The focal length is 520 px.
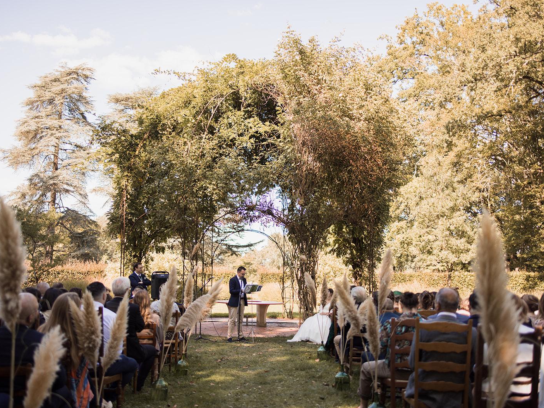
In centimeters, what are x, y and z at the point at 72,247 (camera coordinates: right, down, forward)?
(-1226, 268, 3178)

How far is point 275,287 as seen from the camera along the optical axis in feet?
80.9

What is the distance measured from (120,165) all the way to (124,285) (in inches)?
472

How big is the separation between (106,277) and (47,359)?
2556 centimetres

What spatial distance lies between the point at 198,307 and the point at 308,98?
29.5 feet

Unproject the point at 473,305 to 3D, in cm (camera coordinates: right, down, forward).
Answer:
(196, 99, 504)

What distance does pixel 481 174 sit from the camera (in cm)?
2648

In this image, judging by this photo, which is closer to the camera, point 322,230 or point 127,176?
point 322,230

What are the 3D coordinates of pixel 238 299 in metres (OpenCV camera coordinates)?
(-0.85, 2.42, 13.12)

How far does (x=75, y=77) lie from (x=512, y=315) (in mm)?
35995

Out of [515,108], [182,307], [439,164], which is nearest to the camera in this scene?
[182,307]

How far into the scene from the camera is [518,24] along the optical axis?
68.9 ft

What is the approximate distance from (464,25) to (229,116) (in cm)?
1960

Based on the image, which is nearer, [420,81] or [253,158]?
[253,158]

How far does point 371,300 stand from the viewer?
176 inches

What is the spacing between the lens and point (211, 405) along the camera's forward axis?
22.2 ft

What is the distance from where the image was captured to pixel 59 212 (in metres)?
31.4

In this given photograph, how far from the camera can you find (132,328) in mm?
6811

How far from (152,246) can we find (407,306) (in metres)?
14.7

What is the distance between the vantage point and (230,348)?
11.9m

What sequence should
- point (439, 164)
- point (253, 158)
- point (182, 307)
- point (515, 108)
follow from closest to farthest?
1. point (182, 307)
2. point (253, 158)
3. point (515, 108)
4. point (439, 164)

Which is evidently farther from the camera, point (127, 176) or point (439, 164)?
point (439, 164)

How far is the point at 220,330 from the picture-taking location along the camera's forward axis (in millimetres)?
15401
